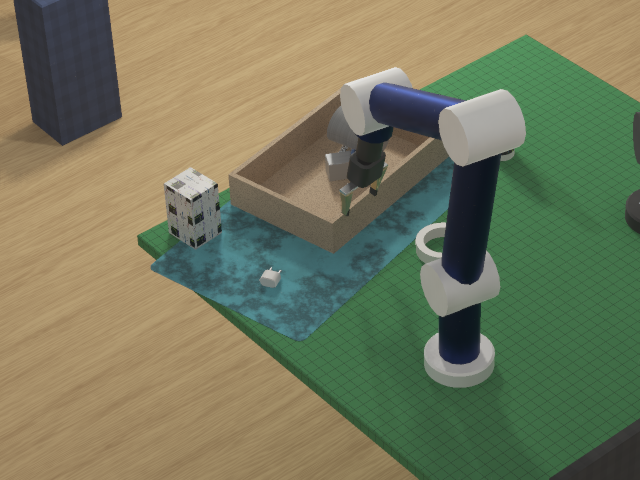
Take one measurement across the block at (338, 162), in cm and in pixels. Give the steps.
Real size ≈ 5.2 cm
Edge pixels: (337, 153), (341, 179)
Apparent size = √((341 - 337)² + (179 - 153)²) = 26 px
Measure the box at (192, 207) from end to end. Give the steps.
Real size ≈ 15.2 cm
Edge pixels: (188, 168), (197, 247)
Apparent size = √((197 - 188)² + (247 - 168)²) = 80 px
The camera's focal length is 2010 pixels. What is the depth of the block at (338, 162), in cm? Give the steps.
Depth = focal length · real size / apparent size = 2010 · 5.2 / 26 = 402.0 cm
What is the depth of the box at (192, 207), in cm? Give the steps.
Depth = focal length · real size / apparent size = 2010 · 15.2 / 80 = 381.9 cm
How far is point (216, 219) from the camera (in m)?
3.885
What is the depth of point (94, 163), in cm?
510.7
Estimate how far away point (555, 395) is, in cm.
353.6
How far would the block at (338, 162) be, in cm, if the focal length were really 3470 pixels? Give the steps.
Depth = focal length · real size / apparent size = 3470 · 5.2 / 26 = 694.0 cm
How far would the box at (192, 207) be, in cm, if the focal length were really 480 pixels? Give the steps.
Depth = focal length · real size / apparent size = 480 · 15.2 / 80 = 91.2 cm
